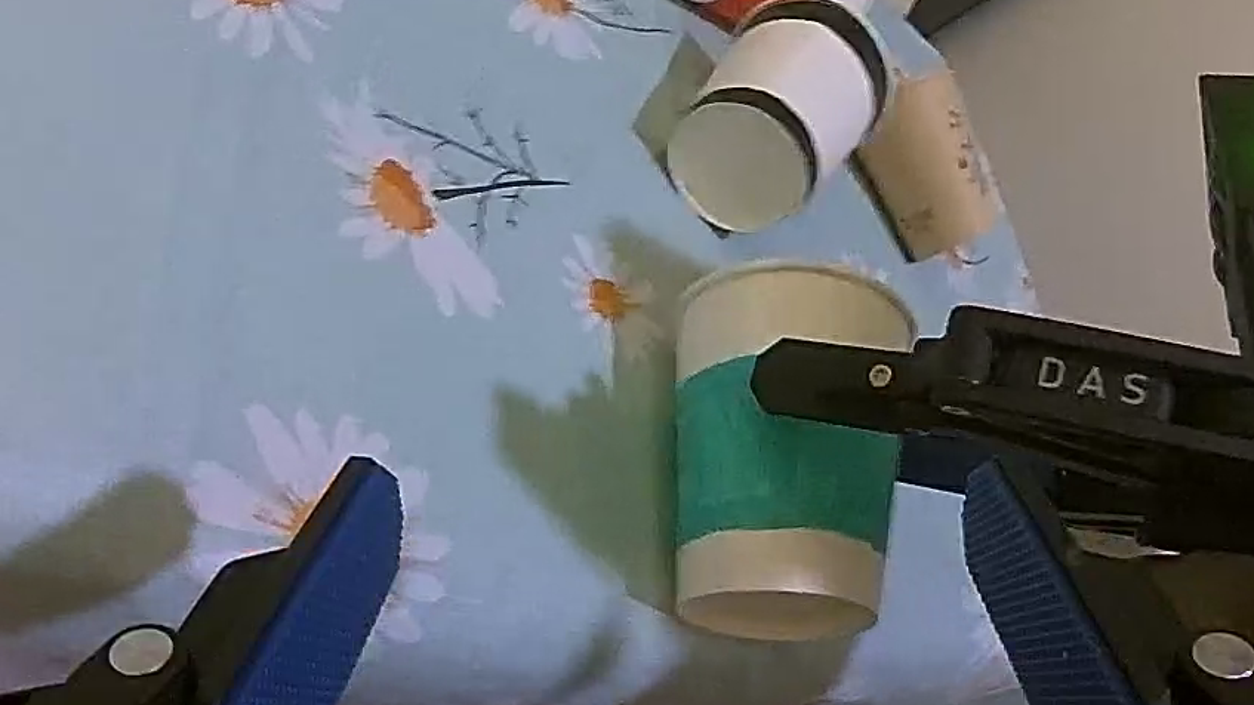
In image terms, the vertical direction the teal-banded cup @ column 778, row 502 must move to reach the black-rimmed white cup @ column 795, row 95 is up.
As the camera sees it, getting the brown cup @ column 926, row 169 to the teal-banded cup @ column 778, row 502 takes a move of 0.098 meters to the left, 0.098 meters down and 0.238 meters back.
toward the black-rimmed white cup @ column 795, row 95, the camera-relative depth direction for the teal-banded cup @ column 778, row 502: farther
